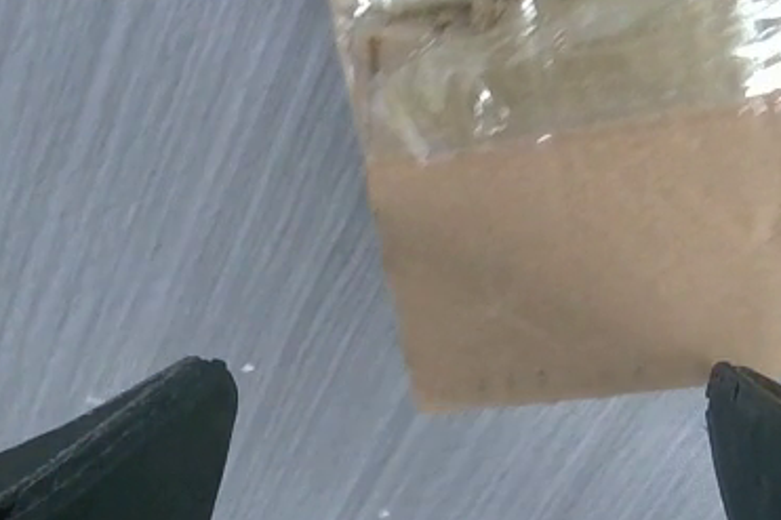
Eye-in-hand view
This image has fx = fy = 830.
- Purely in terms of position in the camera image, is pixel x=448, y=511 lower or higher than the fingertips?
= lower
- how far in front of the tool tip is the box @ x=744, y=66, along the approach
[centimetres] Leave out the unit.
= 3.9
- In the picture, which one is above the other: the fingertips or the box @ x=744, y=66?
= the box @ x=744, y=66
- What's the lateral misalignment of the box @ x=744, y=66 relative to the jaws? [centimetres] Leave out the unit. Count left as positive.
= -4.9
